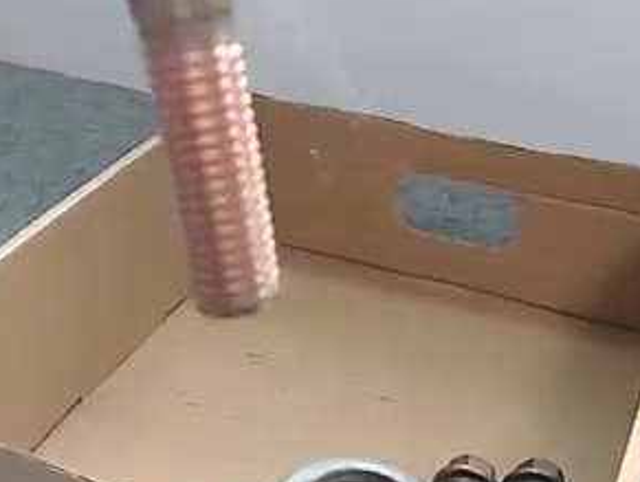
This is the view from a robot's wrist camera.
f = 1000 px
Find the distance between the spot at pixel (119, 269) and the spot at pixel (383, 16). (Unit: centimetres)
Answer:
roughly 19.0cm
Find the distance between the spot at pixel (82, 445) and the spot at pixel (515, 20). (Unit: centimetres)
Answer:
roughly 25.3cm
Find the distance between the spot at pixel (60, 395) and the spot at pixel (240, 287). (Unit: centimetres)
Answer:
roughly 25.1cm
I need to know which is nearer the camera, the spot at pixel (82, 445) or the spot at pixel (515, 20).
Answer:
The spot at pixel (82, 445) is nearer the lens.
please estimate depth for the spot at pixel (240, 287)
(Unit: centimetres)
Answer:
Roughly 9.9cm from the viewpoint.
